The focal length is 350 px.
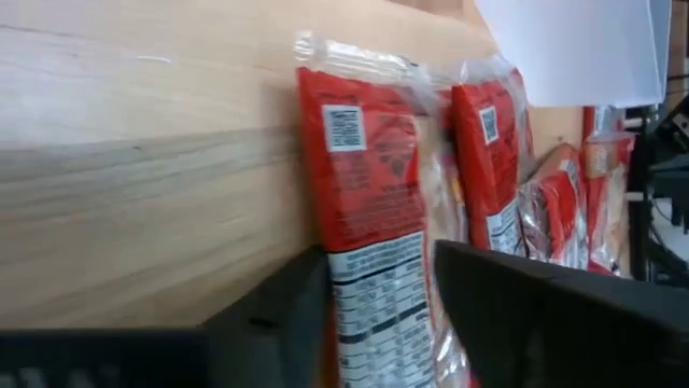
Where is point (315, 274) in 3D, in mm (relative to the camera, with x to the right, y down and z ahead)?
(-7, 18, 81)

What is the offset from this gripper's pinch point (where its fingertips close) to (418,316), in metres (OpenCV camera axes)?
(0.011, 0.016, -0.007)

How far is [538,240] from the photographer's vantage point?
0.180 meters

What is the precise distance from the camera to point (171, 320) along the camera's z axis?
0.216 feet

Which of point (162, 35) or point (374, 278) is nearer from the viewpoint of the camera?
point (162, 35)

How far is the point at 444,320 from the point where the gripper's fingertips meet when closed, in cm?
3.4

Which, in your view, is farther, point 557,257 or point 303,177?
point 557,257

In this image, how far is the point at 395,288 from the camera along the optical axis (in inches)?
3.80

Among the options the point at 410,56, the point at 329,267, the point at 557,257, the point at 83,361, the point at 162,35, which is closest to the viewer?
the point at 83,361

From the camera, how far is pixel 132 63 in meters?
0.061

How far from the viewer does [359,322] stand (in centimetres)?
9.0

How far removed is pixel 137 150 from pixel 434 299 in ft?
0.305

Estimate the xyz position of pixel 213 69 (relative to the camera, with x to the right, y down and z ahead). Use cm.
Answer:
(-2.6, -2.5, 6.8)

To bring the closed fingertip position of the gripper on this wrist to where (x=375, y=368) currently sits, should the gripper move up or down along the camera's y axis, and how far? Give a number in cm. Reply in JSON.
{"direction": "down", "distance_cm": 2.6}

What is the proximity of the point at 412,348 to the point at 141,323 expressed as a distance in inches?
2.83

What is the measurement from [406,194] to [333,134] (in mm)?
30

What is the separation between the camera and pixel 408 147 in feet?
0.342

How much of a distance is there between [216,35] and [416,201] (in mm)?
68

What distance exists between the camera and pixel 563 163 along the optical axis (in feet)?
0.727

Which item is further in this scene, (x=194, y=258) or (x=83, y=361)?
(x=194, y=258)

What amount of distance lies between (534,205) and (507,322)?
13.7cm

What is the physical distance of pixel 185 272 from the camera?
0.067 meters

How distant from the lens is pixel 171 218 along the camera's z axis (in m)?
0.065

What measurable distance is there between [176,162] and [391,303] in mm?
64

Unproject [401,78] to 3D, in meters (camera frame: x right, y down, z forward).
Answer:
(0.018, -0.041, 0.119)

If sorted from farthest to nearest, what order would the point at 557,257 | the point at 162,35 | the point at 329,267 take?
the point at 557,257 → the point at 329,267 → the point at 162,35

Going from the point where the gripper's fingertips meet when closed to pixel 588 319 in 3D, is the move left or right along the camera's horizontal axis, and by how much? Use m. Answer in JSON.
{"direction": "right", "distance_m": 0.027}
